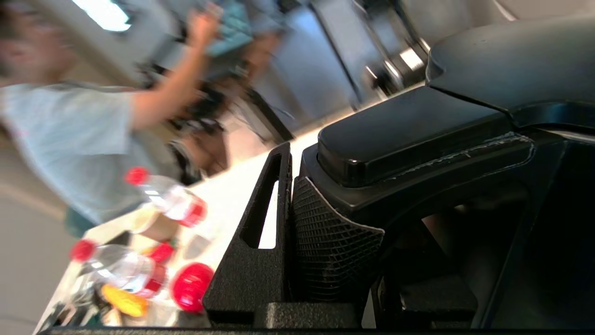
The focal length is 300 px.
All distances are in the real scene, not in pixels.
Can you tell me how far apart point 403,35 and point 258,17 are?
66.3 centimetres

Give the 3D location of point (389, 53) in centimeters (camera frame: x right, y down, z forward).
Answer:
(39.3, -51.4, 129.4)

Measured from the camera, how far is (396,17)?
1.266 meters

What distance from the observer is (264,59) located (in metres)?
1.219

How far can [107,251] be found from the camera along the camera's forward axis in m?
0.487

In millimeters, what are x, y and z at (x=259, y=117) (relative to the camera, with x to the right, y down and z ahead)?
(-208, -297, 1633)

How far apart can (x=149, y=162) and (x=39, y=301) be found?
1115 mm

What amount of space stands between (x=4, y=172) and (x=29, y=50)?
1.326 meters

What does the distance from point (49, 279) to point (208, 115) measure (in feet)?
4.196

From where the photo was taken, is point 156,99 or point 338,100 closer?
point 156,99

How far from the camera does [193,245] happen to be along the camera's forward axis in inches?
25.94

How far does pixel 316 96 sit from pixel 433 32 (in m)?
0.756

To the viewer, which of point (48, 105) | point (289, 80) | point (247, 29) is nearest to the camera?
point (48, 105)

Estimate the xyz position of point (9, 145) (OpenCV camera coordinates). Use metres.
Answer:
(-1.660, -0.154, 1.720)

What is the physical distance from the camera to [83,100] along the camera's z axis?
0.800m

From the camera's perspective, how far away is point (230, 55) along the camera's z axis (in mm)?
1385

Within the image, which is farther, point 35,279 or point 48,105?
point 35,279

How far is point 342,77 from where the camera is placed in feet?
6.040

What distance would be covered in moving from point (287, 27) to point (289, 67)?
19.30 inches

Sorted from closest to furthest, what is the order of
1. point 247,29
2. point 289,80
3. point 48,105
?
point 48,105 < point 247,29 < point 289,80

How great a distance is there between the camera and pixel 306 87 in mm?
1907

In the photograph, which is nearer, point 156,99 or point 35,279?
point 156,99

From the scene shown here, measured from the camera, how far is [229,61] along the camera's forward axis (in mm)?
1360
